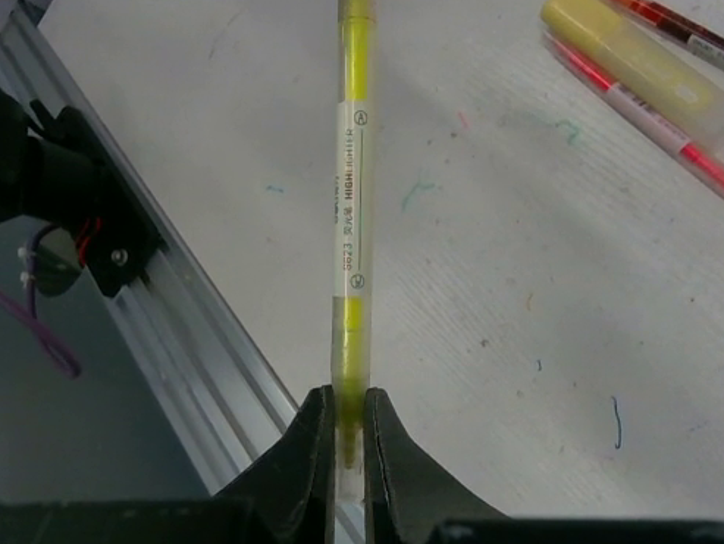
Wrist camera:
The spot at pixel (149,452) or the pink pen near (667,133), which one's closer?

The pink pen near (667,133).

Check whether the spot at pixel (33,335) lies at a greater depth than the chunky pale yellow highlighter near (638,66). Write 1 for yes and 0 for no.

1

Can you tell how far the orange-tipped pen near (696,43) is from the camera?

28 cm.

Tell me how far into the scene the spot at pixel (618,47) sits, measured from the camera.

29 cm.

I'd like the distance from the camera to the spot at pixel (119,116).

51 cm.

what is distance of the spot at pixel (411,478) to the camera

8 cm.

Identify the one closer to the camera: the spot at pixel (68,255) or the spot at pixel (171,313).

The spot at pixel (171,313).

